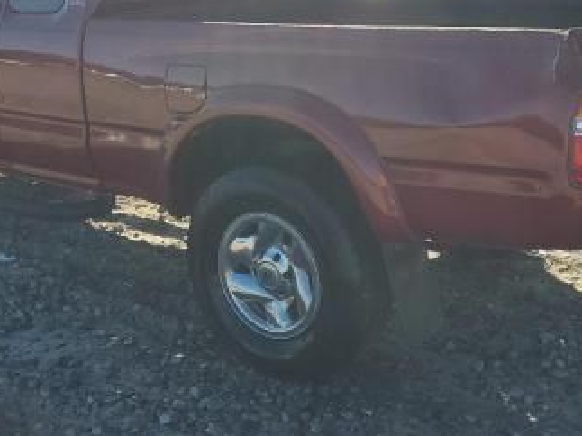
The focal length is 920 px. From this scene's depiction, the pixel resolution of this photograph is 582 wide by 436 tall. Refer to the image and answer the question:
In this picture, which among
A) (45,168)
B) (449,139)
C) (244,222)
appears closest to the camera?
(449,139)

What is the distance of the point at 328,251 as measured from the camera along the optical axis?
3404 mm

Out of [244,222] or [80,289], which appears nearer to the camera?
[244,222]

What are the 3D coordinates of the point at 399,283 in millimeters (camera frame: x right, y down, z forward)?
(405, 245, 3483)

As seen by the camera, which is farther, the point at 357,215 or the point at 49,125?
the point at 49,125

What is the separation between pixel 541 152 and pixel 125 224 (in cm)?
331

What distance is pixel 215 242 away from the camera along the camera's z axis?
3789mm

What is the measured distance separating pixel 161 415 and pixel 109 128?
1.24 metres

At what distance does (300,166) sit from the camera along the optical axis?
3.60m

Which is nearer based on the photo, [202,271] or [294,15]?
[202,271]

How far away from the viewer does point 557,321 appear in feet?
13.8

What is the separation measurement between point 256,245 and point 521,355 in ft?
4.01

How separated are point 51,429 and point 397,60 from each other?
1.83 meters

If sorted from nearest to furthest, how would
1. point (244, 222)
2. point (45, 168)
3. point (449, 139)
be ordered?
point (449, 139) < point (244, 222) < point (45, 168)

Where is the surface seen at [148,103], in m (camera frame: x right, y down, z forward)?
(-0.58, -0.47, 3.75)

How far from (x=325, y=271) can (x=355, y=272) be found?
0.12 meters

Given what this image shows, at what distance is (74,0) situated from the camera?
3980 millimetres

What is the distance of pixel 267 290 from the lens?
12.2 ft

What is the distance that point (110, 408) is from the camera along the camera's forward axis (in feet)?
11.7

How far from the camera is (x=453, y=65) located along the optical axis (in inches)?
116

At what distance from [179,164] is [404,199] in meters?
1.06

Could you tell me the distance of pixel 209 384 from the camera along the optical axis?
374 cm

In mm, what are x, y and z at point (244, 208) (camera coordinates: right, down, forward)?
(-185, -40, 3636)
